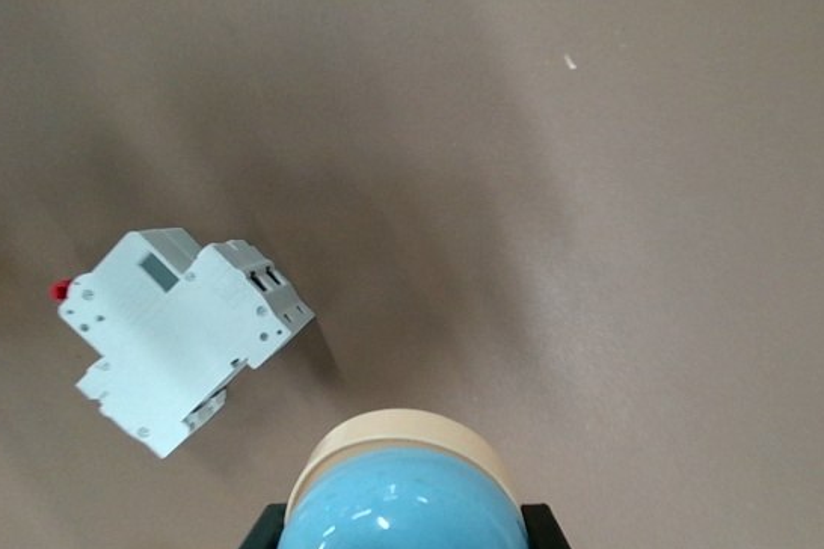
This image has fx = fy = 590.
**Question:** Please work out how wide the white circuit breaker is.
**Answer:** about 8.2 centimeters

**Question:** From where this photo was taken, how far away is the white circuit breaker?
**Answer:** about 21.0 centimeters

